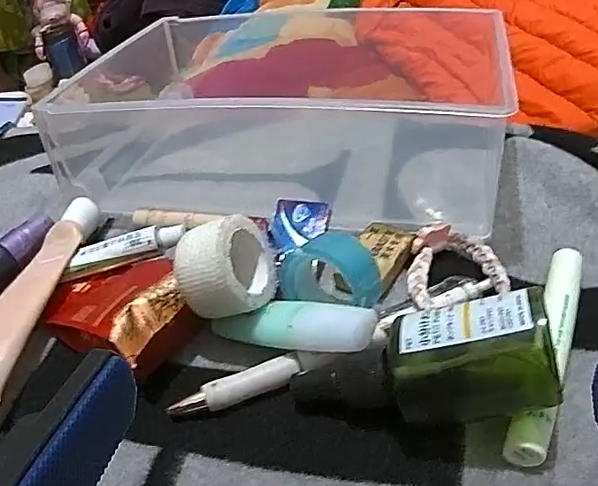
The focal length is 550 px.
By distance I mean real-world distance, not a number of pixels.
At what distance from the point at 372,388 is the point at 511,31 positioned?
1.553 ft

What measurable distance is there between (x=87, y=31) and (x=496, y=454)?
1.440 meters

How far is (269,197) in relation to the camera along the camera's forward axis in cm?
28.1

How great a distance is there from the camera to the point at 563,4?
50.7cm

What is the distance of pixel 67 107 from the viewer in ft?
0.913

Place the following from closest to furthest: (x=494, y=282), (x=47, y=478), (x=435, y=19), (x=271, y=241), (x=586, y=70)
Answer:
(x=47, y=478), (x=494, y=282), (x=271, y=241), (x=435, y=19), (x=586, y=70)

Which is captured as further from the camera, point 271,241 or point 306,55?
point 306,55

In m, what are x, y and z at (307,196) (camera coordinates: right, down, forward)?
(0.004, -0.023, 0.273)

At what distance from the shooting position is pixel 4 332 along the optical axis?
0.729 ft

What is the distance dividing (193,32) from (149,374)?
11.17 inches

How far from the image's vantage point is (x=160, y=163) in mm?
284

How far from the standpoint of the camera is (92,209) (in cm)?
30.3

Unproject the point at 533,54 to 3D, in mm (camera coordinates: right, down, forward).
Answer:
(235, -189, 491)

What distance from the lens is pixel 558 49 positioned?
0.479m

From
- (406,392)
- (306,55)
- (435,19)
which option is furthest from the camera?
(306,55)

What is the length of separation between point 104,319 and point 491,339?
14.8 cm

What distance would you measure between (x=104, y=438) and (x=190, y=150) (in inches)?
7.75

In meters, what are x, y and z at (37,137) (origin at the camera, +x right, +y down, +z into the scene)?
(-0.224, -0.085, 0.421)

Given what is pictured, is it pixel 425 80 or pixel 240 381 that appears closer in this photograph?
pixel 240 381

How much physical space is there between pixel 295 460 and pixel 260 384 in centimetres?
3.3

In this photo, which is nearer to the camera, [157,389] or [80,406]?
[80,406]

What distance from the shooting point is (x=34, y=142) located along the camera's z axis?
41.7cm

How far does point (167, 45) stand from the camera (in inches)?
15.80
